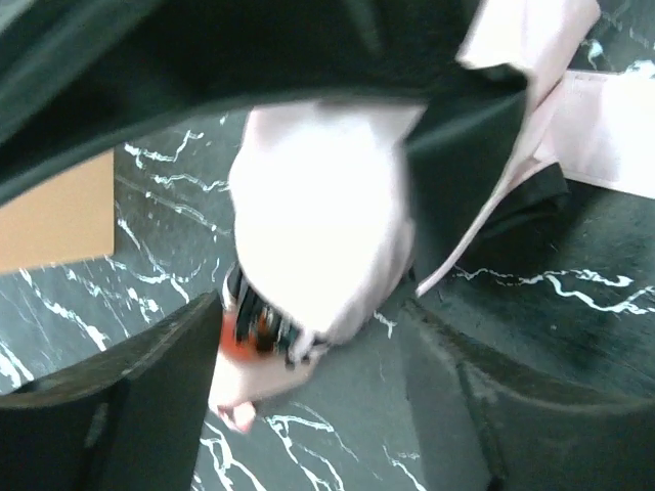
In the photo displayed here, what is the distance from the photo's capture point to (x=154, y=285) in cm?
26.9

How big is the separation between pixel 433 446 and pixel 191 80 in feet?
0.311

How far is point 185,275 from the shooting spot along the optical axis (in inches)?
9.78

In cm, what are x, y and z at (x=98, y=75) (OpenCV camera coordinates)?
(-3.6, -2.7, 6.8)

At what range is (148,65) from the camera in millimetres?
70

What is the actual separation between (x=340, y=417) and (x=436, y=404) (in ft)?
0.353

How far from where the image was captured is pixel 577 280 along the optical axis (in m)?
0.138

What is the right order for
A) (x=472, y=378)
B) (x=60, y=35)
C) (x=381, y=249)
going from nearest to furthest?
(x=60, y=35), (x=472, y=378), (x=381, y=249)

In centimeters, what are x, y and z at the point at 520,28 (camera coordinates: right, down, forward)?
(4.6, -5.1, 10.6)

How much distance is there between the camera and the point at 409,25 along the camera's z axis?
0.094 metres

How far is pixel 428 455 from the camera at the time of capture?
0.358 feet

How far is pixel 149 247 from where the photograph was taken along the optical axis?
0.870ft

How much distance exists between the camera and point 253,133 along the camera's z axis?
12.9cm

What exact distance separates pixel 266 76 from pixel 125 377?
62 millimetres

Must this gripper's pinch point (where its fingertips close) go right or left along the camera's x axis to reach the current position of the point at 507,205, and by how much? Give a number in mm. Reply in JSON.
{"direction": "right", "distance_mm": 63}

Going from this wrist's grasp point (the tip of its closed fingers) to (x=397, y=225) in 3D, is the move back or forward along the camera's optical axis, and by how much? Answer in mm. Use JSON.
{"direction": "back", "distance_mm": 33}

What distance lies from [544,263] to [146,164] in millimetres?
215

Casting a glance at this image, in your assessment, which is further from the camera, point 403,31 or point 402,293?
point 402,293

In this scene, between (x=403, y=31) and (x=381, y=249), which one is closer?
(x=403, y=31)

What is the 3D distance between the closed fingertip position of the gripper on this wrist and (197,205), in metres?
0.114

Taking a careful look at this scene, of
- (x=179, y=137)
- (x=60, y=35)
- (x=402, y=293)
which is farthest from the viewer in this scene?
(x=179, y=137)

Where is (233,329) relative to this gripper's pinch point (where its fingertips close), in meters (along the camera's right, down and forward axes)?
(-0.026, 0.010, 0.004)

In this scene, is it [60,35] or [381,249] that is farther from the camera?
[381,249]

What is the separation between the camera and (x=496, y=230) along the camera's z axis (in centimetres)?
14.9

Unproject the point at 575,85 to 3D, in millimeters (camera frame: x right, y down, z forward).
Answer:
(72, -47, 131)

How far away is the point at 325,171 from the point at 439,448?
0.239ft

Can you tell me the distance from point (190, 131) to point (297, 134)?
130 mm
